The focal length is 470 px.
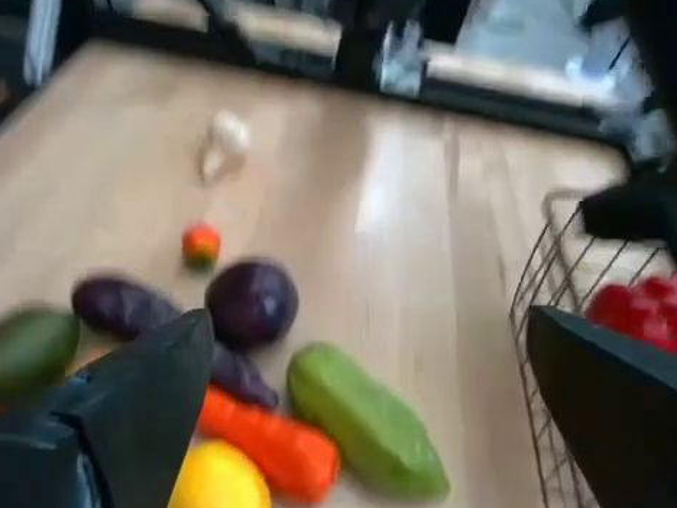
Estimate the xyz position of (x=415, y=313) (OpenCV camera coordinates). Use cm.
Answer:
(6.4, 5.0, 39.9)

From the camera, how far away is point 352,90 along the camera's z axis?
61.0 centimetres

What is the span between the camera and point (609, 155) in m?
0.622

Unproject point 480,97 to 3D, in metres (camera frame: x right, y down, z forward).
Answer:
(0.190, -0.209, 0.641)

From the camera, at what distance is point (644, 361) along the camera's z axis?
82 mm

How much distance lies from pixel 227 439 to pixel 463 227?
0.312 m

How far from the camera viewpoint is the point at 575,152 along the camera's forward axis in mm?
613

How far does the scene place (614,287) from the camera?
39.6 cm

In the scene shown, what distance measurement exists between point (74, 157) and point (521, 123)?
1.753 ft

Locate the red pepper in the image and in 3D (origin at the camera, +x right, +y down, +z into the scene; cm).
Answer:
[647, 319], at (23.2, 4.9, 36.3)

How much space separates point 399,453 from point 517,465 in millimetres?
105

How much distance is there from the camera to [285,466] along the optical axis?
0.272 m

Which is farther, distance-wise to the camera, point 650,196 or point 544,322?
point 650,196

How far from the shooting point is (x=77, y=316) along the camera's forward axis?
31.4 cm

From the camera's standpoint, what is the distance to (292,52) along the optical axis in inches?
24.26

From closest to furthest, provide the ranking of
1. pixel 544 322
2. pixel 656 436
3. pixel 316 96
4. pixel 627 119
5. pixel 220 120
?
pixel 656 436, pixel 544 322, pixel 220 120, pixel 316 96, pixel 627 119

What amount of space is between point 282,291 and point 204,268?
0.297 feet

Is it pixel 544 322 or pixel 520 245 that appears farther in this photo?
pixel 520 245
